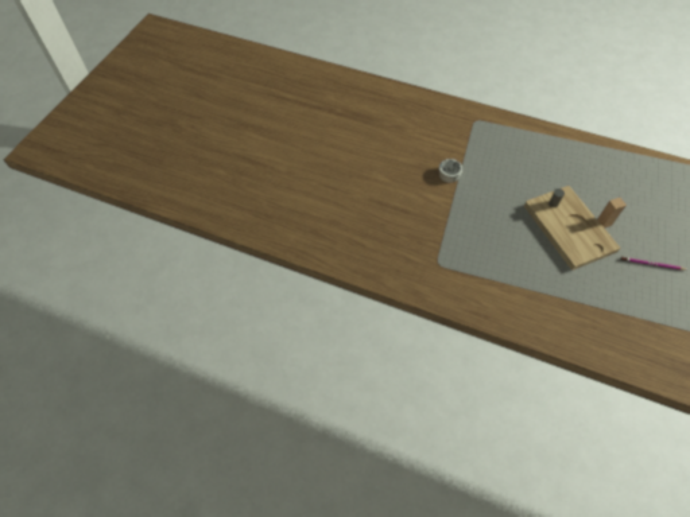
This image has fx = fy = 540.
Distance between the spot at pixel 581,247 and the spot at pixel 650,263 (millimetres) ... 120
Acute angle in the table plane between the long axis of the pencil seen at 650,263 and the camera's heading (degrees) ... 78
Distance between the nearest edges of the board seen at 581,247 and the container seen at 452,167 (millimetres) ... 132
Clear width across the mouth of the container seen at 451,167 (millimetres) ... 37
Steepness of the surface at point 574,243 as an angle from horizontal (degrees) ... 0
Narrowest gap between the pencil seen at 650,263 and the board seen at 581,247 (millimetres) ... 11
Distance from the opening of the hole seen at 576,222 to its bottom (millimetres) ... 5
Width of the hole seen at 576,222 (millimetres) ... 40
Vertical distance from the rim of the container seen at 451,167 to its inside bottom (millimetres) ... 18
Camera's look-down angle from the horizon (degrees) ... 58
